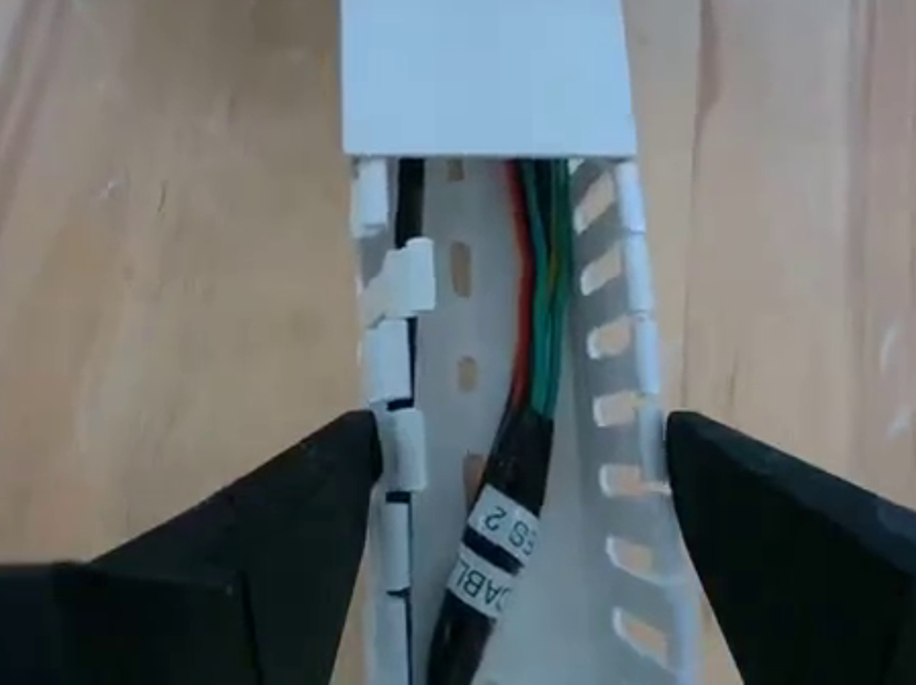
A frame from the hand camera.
The approach depth from the fingertips to the smooth white cover at [490, 49] is about 0.02 meters.
Going by the hand-eye camera, the hand must shift toward the smooth white cover at [490, 49] up.
